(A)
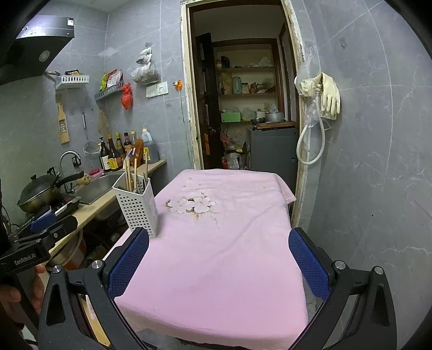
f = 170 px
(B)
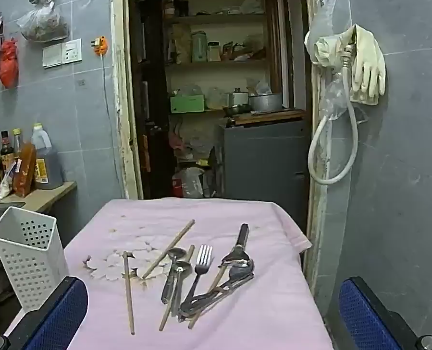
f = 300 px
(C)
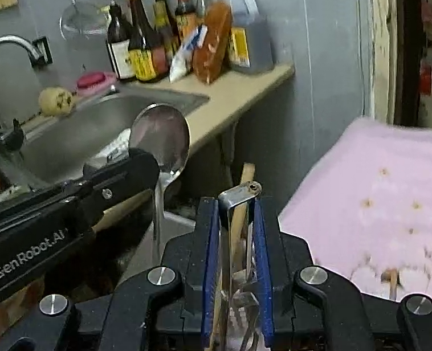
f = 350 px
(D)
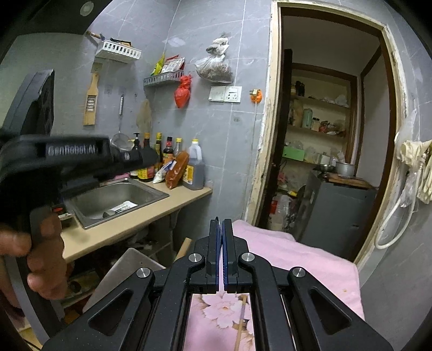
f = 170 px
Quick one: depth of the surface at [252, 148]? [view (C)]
43.4 in.
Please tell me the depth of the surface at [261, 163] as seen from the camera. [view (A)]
55.2 in.
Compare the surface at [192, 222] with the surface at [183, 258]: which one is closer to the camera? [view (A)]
The surface at [183, 258].
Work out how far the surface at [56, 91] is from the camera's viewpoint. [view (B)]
38.8 in.
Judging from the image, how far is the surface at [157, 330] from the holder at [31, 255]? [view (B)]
7.9 in.
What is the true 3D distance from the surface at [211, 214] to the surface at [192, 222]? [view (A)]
2.6 in.
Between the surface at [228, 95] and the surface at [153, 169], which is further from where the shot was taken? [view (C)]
The surface at [228, 95].
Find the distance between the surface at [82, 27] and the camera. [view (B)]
36.2 in.
